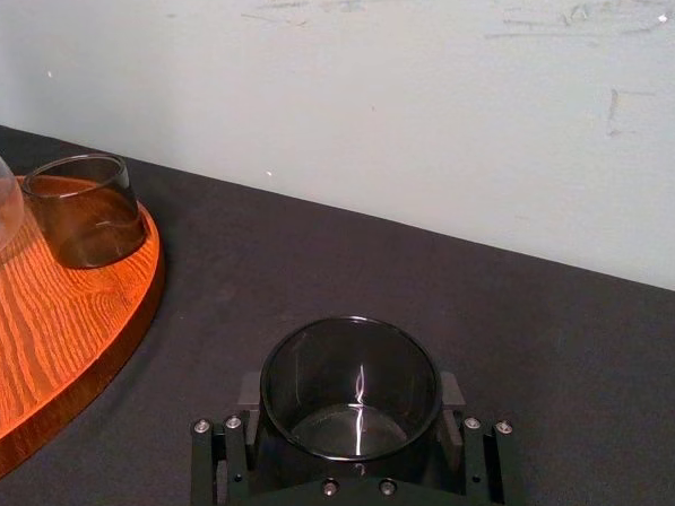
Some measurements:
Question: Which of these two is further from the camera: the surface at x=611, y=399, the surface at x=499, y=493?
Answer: The surface at x=611, y=399.

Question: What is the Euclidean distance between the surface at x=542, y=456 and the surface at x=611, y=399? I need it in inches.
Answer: 2.1 inches.

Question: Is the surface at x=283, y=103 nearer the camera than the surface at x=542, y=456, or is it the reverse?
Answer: The surface at x=542, y=456.

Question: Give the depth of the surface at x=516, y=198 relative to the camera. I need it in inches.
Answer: 12.2 inches.

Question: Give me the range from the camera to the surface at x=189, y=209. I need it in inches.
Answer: 15.3 inches.

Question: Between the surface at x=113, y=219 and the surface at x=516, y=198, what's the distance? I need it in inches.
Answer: 11.0 inches.

